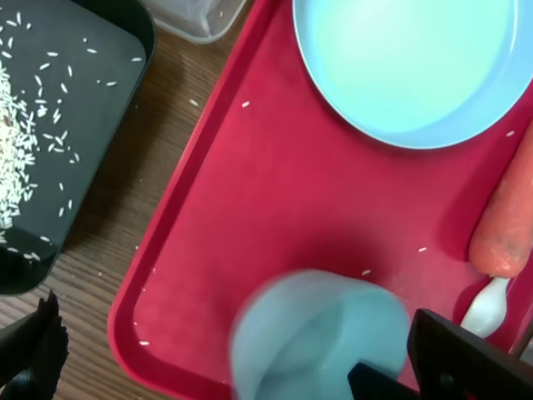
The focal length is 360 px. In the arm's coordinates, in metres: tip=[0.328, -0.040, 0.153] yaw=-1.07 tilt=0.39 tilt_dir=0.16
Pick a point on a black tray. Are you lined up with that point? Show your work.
Black tray: at (114, 22)
Where the gripper would land: (204, 228)
Error right in the picture ≈ -0.058 m
Error up in the picture ≈ 0.136 m
Picture right, in the arm's axes = (cos(yaw), sin(yaw)) = (cos(-1.07), sin(-1.07)) = (0.480, -0.877)
Picture up, in the arm's axes = (-sin(yaw), cos(yaw)) = (0.877, 0.480)
Move = error right · picture right + error up · picture up = -0.058 · (0.480, -0.877) + 0.136 · (0.877, 0.480) = (0.091, 0.116) m
New position = tip + move = (0.328, -0.040) + (0.091, 0.116) = (0.419, 0.076) m
Length of the move = √(0.091² + 0.116²) = 0.147 m
Lined up (within 0.02 m)? 0.147 ≥ 0.02, so no
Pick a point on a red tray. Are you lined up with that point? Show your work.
Red tray: at (294, 196)
Where the gripper would land: (204, 228)
Error right in the picture ≈ 0.065 m
Error up in the picture ≈ 0.023 m
Picture right, in the arm's axes = (cos(yaw), sin(yaw)) = (cos(-1.07), sin(-1.07)) = (0.480, -0.877)
Picture up, in the arm's axes = (-sin(yaw), cos(yaw)) = (0.877, 0.480)
Move = error right · picture right + error up · picture up = 0.065 · (0.480, -0.877) + 0.023 · (0.877, 0.480) = (0.051, -0.046) m
New position = tip + move = (0.328, -0.040) + (0.051, -0.046) = (0.379, -0.086) m
Length of the move = √(0.051² + (-0.046)²) = 0.069 m
Lined up (within 0.02 m)? 0.069 ≥ 0.02, so no
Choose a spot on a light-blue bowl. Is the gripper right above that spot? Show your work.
Light-blue bowl: at (422, 66)
Where the gripper would land: (204, 228)
Error right in the picture ≈ 0.158 m
Error up in the picture ≈ 0.118 m
Picture right, in the arm's axes = (cos(yaw), sin(yaw)) = (cos(-1.07), sin(-1.07)) = (0.480, -0.877)
Picture up, in the arm's axes = (-sin(yaw), cos(yaw)) = (0.877, 0.480)
Move = error right · picture right + error up · picture up = 0.158 · (0.480, -0.877) + 0.118 · (0.877, 0.480) = (0.179, -0.082) m
New position = tip + move = (0.328, -0.040) + (0.179, -0.082) = (0.507, -0.122) m
Length of the move = √(0.179² + (-0.082)²) = 0.197 m
Lined up (within 0.02 m)? 0.197 ≥ 0.02, so no
